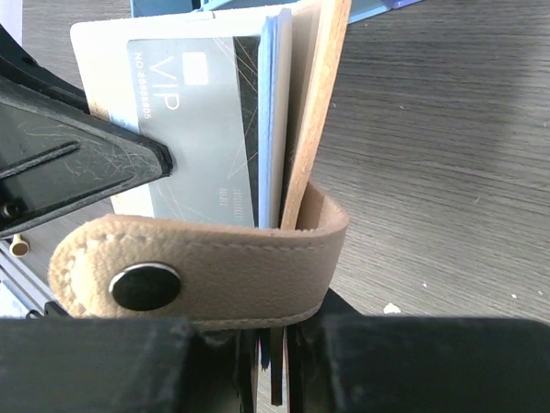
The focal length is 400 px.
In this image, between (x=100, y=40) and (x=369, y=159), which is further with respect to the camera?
(x=369, y=159)

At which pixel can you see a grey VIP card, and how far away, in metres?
[203,122], 0.145 metres

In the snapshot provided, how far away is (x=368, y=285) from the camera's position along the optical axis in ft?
0.82

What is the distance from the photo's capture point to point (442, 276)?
0.22m

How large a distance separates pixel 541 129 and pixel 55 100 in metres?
0.22

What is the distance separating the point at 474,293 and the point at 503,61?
0.391 ft

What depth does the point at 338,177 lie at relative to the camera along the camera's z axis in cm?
25.6

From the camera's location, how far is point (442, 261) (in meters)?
0.22

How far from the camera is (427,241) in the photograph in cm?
22.4

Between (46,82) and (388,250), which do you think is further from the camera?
(388,250)

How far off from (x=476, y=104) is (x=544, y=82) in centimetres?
3.0

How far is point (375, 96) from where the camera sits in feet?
0.77

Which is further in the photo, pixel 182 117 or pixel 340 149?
pixel 340 149

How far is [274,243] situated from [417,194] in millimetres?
185

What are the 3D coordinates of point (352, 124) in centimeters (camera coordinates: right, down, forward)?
(4.8, -5.1, 24.7)

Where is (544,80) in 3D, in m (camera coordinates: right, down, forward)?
(0.126, -0.059, 0.182)

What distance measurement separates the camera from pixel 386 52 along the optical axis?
0.752ft

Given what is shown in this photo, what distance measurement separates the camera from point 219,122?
0.464 feet
